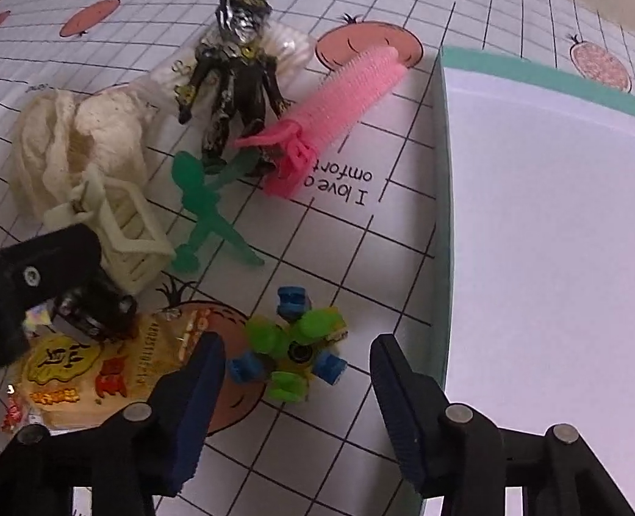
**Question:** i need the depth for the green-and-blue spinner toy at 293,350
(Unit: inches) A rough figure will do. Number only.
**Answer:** 5

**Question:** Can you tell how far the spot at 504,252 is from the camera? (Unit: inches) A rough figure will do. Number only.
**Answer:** 6

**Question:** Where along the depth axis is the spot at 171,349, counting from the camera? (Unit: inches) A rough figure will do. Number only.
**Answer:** 5

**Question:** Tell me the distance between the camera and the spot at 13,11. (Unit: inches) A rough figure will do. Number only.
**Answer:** 13

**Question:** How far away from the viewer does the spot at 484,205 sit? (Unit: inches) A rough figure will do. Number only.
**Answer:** 7

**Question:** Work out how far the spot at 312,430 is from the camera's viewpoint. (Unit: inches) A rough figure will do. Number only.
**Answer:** 6

